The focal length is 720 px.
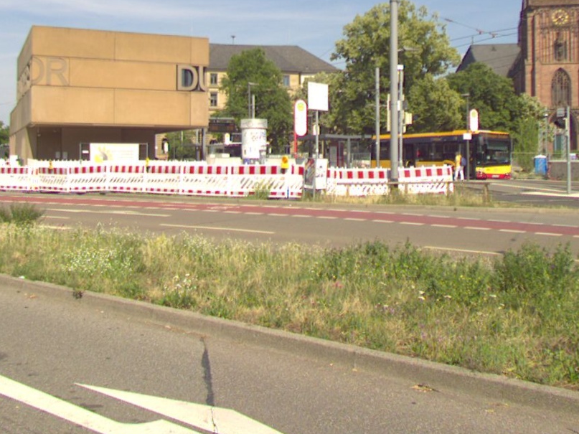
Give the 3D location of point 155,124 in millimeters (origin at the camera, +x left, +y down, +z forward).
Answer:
(6985, -4680, 36670)

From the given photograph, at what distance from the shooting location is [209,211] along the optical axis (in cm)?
1891

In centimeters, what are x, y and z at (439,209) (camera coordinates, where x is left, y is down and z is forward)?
(-385, -22, 1879)

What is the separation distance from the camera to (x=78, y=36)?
34655 millimetres

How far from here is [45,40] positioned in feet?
112

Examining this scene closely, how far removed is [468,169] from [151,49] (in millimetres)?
17692

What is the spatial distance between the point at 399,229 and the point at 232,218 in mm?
4249

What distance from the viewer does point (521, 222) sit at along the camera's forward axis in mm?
16261

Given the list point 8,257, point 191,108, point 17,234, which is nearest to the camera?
point 8,257

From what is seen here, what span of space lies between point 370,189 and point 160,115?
18.3 metres

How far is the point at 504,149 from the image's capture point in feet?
137

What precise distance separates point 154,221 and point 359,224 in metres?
4.66

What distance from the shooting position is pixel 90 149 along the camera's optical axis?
3879 centimetres

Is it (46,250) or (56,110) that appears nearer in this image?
(46,250)

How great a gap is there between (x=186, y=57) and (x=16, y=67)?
14.3 metres

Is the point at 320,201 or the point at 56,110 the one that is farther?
the point at 56,110

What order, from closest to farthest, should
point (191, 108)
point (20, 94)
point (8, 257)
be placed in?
point (8, 257)
point (191, 108)
point (20, 94)

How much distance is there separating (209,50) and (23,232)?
1077 inches

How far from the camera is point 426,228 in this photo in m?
14.6

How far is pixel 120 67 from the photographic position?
35.7m

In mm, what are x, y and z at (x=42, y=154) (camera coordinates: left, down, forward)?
(13323, -3261, 37935)

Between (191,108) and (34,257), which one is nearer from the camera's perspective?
(34,257)

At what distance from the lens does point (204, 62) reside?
3747 cm
